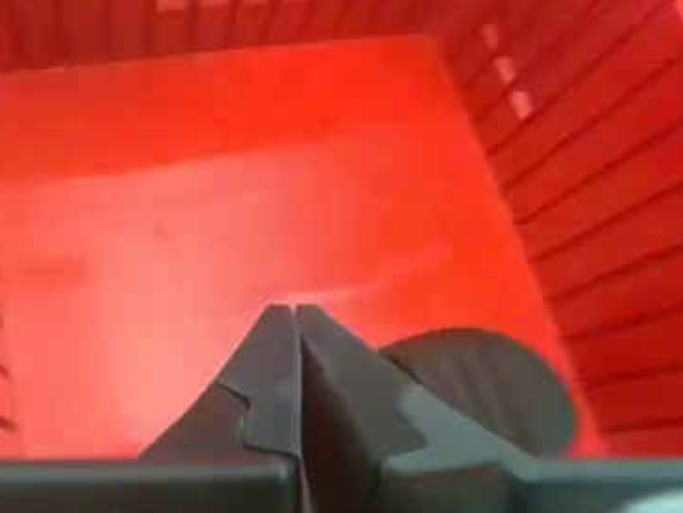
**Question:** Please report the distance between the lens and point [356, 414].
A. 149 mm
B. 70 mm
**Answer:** B

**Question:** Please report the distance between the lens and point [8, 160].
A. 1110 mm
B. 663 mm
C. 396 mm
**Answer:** C

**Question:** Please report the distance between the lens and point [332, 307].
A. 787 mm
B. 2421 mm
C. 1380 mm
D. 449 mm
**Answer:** D

